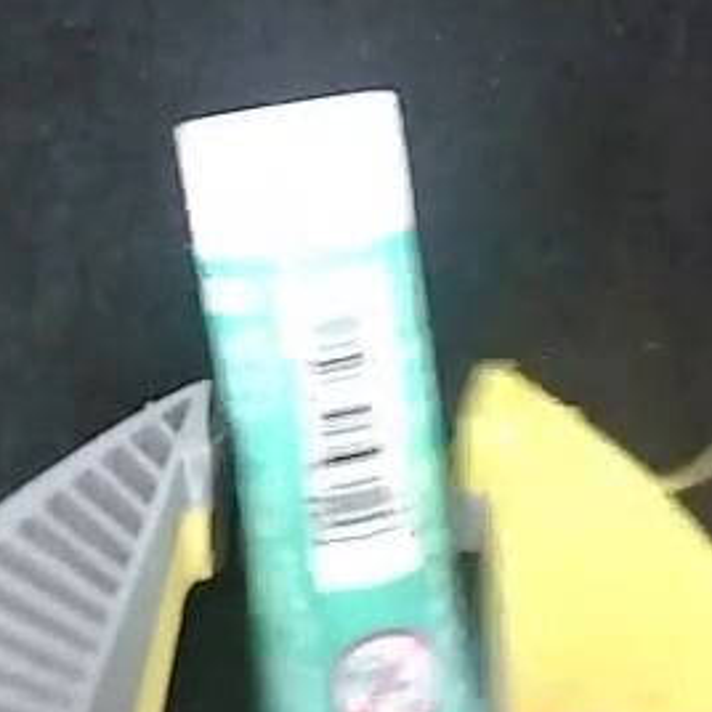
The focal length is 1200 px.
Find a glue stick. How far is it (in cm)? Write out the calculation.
Location: (306, 349)
Edges: (237, 485), (442, 456)
Span in pixels = √((442 - 237)² + (485 - 456)²) = 207 px
Actual span ≈ 2.2 cm
Distance from the camera = focal length · actual span / span in pixels = 1200 · 2.2 / 207 = 12.8 cm
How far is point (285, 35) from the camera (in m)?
0.168
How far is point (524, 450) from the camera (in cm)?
12.4
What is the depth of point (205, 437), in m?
0.124
